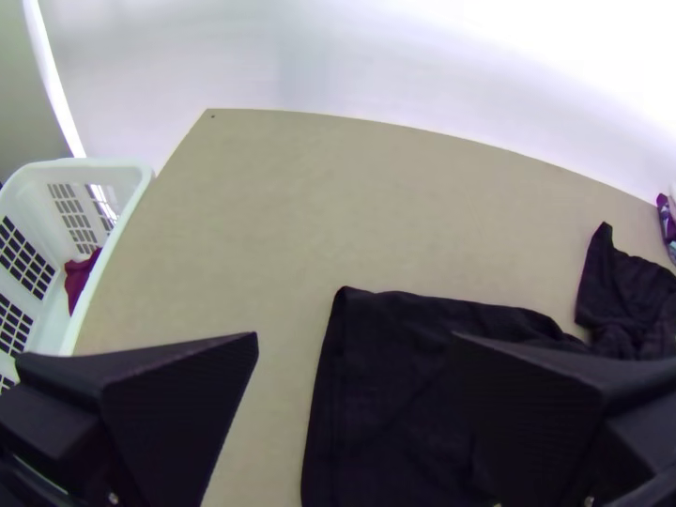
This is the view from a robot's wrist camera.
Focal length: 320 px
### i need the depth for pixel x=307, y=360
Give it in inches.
Around 10.2 inches.

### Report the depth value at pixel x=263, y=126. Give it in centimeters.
The depth is 44.2 centimeters.

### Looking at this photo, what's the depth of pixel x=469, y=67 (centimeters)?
Somewhere near 40.8 centimeters.

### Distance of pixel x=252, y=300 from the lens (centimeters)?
It's roughly 28.6 centimeters from the lens.

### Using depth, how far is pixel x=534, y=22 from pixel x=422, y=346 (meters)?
That's roughly 0.477 meters.

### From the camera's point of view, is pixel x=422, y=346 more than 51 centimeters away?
No.

